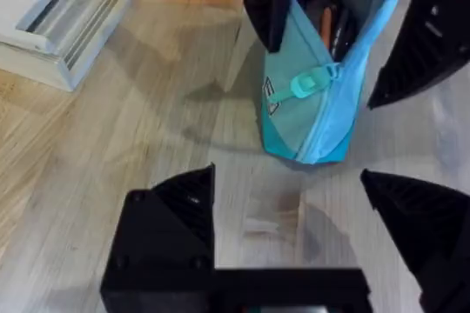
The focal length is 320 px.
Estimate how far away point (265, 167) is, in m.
0.30
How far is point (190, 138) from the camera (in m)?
0.31
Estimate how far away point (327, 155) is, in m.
0.28
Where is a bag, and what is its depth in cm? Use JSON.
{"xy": [312, 86], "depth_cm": 23.9}
